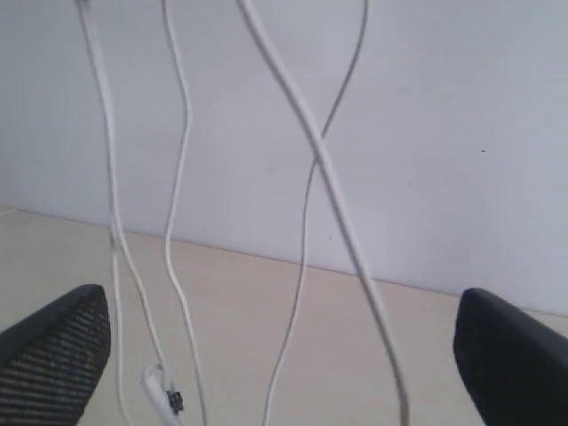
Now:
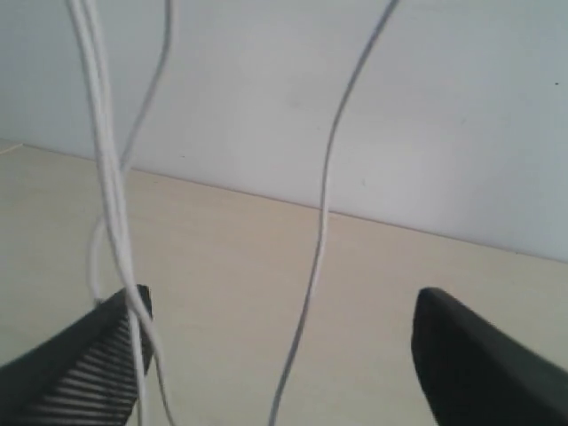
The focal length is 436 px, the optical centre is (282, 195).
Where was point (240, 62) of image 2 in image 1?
[226, 133]
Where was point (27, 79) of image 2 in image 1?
[31, 149]
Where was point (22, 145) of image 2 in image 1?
[19, 210]
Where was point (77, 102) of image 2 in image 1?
[76, 170]
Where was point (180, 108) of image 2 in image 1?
[171, 173]
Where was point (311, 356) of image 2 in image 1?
[287, 391]
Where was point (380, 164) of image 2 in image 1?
[348, 220]
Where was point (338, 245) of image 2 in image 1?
[314, 293]
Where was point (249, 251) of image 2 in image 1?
[232, 301]
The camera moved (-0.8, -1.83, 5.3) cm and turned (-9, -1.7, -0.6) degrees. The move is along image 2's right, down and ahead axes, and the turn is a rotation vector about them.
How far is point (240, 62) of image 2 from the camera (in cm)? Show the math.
Match in image 1: (226, 133)
Lens distortion: small
With the camera's turn undone = (226, 133) rotated by (9, 1.7, 0.6) degrees = (238, 61)
Shift in x = 238 - 240 = -2 px, too small to triangulate
Estimated depth ~ 46.4 cm
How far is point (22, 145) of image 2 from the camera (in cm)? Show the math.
Match in image 1: (19, 210)
Lens distortion: small
With the camera's turn undone = (19, 210) rotated by (9, 1.7, 0.6) degrees = (35, 139)
Shift in x = 35 - 22 = 13 px
Pixels from centre = 35 - 282 = -247 px
Depth = (focal length * move right - pixels from centre * move ahead) / shift = (436 * (-0.8) - (-247) * 5.3) / 13 = (-348.8 - (-1309.1)) / 13 = 960.3 / 13 = 73.9 cm
